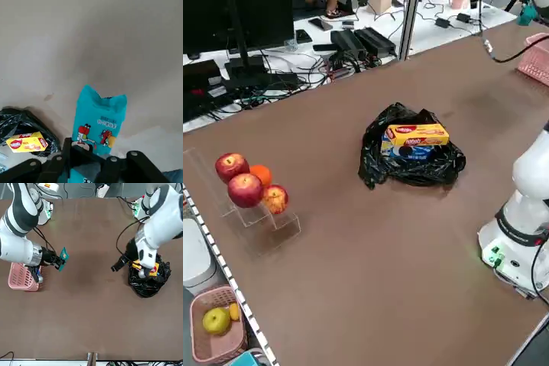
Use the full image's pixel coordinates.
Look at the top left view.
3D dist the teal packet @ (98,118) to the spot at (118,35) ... 33.3 cm
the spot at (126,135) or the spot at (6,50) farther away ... the spot at (126,135)
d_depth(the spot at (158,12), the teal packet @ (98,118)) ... 22.7 cm
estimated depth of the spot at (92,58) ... 46.5 cm
